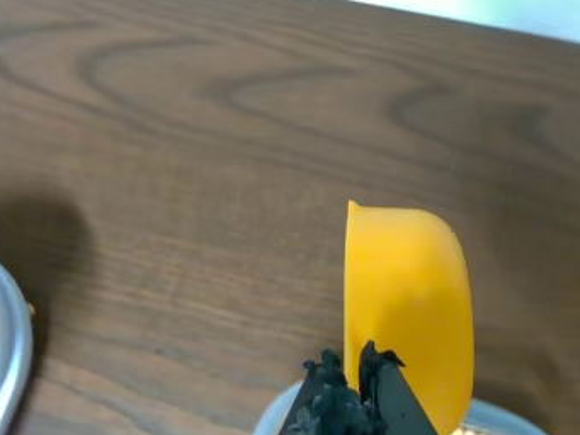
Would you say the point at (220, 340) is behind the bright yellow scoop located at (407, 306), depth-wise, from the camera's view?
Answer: Yep.
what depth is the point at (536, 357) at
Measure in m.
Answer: Maybe 0.34 m.
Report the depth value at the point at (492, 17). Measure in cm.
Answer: 43 cm or so.
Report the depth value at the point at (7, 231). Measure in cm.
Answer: I'd estimate 40 cm.
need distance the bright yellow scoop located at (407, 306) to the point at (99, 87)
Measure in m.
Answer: Around 0.38 m, point to point.
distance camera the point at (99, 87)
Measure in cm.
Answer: The camera is 43 cm from the point at (99, 87).
